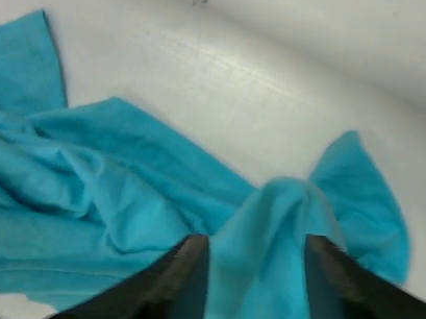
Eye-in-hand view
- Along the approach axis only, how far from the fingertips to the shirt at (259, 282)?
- Roughly 3.7 centimetres.
